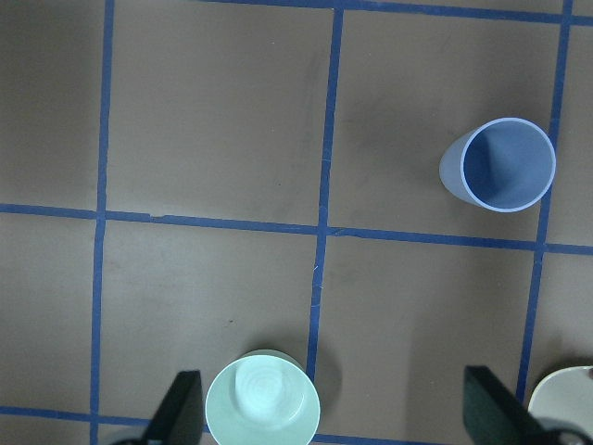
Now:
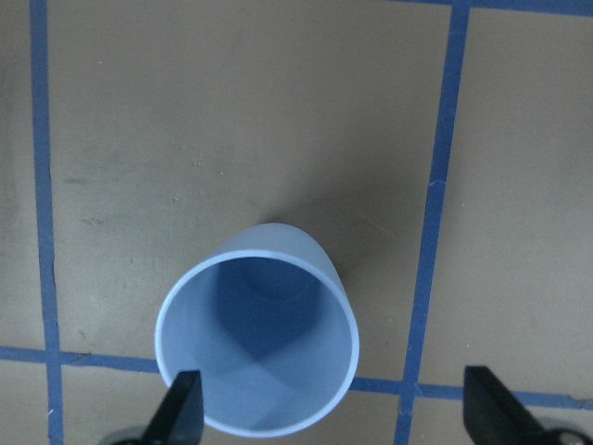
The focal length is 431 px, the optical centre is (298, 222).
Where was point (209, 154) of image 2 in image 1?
[427, 104]
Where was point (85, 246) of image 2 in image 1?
[350, 159]
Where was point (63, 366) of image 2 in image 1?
[328, 236]
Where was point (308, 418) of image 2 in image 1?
[528, 201]
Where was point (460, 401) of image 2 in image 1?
[573, 255]
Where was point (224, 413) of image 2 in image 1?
[485, 204]
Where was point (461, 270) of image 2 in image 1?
[570, 170]
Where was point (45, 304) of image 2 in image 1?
[322, 196]
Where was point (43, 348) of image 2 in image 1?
[316, 224]
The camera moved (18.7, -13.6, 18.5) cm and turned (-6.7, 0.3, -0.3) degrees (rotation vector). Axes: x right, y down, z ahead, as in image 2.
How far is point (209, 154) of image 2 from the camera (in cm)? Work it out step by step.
Match in image 1: (427, 104)
Lens distortion: small
Corrected for the turn = (427, 104) rotated by (6.7, -0.3, 0.3) degrees = (430, 49)
Disparity in x = 430 − 209 = 221 px
Pixels from centre = 430 − 298 = 132 px
Depth = (focal length × move right − pixels from centre × move ahead) / disparity = (431 × 18.7 − 132 × 18.5) / 221 = (8059.7 − 2442) / 221 = 5617.7 / 221 = 25.4 cm
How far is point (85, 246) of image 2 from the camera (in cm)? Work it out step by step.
Match in image 1: (350, 159)
Lens distortion: small
Corrected for the turn = (350, 159) rotated by (6.7, -0.3, 0.3) degrees = (349, 107)
Disparity in x = 349 − 85 = 264 px
Pixels from centre = 349 − 298 = 51 px
Depth = (focal length × move right − pixels from centre × move ahead) / disparity = (431 × 18.7 − 51 × 18.5) / 264 = (8059.7 − 943.5) / 264 = 7116.2 / 264 = 27.0 cm
